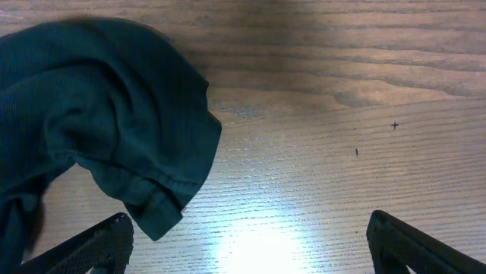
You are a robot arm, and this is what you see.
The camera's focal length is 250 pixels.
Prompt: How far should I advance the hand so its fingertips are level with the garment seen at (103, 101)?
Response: 8.4 centimeters.

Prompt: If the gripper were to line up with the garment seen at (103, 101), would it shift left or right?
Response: Left.

